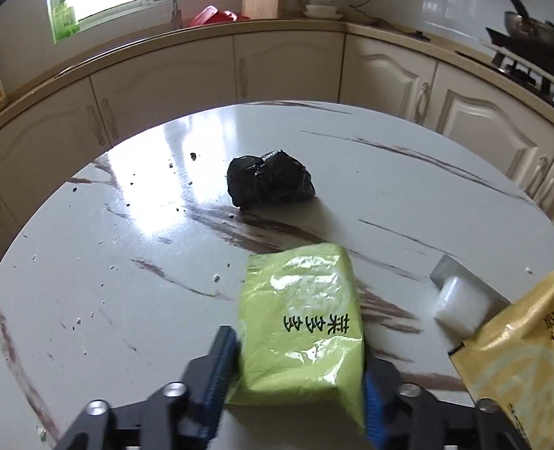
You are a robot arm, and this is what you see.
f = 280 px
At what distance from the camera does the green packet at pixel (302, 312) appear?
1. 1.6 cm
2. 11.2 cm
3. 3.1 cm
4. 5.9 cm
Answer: 2.
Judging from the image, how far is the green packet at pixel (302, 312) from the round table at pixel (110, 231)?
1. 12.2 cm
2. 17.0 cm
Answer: 2.
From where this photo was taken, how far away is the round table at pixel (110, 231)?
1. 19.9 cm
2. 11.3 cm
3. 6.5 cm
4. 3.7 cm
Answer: 1.
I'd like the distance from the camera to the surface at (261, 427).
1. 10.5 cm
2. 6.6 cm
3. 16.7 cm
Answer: 1.
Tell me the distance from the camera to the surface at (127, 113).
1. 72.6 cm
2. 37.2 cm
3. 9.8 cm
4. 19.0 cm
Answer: 1.
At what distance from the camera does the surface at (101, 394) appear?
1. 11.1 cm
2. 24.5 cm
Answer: 1.
